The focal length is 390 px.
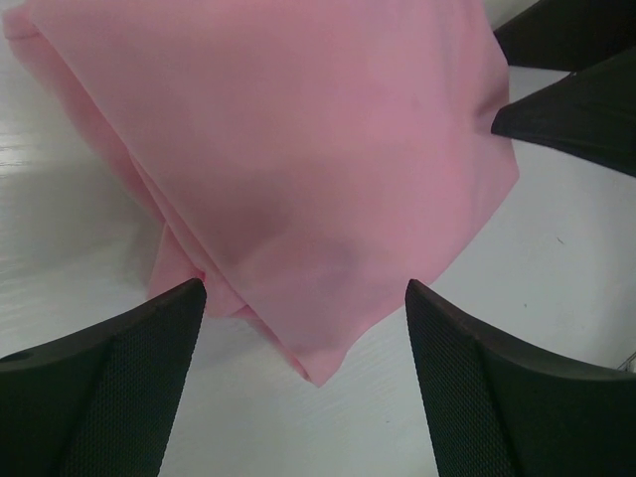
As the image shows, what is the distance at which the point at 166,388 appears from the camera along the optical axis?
11.5 cm

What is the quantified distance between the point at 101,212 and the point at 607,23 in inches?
11.76

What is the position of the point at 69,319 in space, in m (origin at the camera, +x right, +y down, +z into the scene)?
(-0.105, 0.033, 0.163)

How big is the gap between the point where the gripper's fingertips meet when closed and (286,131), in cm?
6.7

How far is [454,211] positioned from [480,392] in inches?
6.20

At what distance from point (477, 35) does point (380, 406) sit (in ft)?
0.801

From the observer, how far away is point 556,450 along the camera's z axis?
0.060 metres

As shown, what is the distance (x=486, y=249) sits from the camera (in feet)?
1.013

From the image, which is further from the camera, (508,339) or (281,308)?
(281,308)

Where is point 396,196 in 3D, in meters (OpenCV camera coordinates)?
(0.040, -0.024, 0.202)

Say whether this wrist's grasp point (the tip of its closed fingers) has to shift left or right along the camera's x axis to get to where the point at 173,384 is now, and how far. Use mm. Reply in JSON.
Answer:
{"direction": "left", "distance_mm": 39}

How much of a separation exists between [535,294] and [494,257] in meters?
0.087

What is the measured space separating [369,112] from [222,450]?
19.7cm

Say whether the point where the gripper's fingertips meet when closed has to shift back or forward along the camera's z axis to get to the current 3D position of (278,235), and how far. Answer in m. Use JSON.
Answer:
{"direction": "forward", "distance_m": 0.026}

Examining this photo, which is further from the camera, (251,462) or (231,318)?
(251,462)

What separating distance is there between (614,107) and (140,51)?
7.94 inches

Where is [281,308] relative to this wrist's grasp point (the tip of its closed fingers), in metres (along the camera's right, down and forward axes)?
(-0.011, 0.015, 0.036)

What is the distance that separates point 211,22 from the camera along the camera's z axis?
0.149 meters

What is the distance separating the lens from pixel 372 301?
0.212m

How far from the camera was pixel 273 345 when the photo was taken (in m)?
0.220

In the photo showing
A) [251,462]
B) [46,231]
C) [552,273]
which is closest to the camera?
[46,231]

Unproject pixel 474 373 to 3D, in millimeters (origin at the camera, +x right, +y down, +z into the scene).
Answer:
(34, 29, 85)

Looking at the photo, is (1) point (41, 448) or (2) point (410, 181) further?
(2) point (410, 181)

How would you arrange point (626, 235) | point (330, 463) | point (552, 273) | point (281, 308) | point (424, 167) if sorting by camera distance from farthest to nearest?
1. point (626, 235)
2. point (552, 273)
3. point (330, 463)
4. point (424, 167)
5. point (281, 308)

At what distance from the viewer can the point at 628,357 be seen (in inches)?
21.51

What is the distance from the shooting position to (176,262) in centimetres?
16.9

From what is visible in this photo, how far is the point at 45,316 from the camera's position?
0.158 metres
